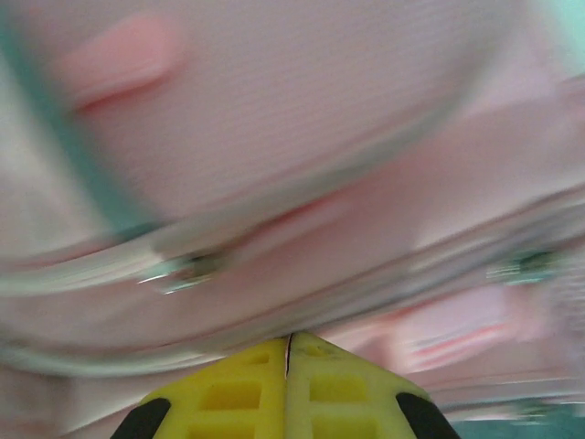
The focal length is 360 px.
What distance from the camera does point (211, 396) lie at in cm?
6.9

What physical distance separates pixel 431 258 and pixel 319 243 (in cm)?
3.1

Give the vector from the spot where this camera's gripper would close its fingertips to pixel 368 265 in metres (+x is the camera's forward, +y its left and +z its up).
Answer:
(0.002, -0.020, 0.023)

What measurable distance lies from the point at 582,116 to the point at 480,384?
3.19 inches

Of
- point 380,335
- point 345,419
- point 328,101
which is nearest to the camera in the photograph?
point 345,419

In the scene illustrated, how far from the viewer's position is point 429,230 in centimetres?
9.5

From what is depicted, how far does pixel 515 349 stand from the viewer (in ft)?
0.356

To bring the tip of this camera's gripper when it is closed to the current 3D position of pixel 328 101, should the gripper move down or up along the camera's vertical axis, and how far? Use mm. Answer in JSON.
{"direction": "up", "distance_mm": 62}

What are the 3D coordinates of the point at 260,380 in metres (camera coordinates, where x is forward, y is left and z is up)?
(0.070, 0.005, -0.031)

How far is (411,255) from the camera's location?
0.314 feet

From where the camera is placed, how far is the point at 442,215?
0.094 meters

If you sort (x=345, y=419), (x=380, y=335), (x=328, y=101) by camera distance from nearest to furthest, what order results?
(x=345, y=419) < (x=328, y=101) < (x=380, y=335)

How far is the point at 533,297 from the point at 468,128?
56 mm

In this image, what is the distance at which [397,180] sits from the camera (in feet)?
0.298

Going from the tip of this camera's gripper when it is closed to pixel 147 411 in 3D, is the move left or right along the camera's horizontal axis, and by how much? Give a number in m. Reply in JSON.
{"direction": "left", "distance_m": 0.025}

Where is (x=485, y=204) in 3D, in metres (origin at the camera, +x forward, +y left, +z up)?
(0.094, -0.052, 0.004)

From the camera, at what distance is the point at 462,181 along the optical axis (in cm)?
9.3

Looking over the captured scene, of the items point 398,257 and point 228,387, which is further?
point 398,257

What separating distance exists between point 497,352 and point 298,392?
0.251 ft

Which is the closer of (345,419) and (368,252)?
(345,419)

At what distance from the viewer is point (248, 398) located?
0.071 m

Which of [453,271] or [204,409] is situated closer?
[204,409]

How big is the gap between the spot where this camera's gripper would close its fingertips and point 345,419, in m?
0.036

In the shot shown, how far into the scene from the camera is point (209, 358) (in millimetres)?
99

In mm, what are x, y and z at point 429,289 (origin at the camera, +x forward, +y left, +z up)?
(102, -40, -20)

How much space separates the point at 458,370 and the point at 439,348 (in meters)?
0.011

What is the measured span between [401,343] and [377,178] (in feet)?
0.167
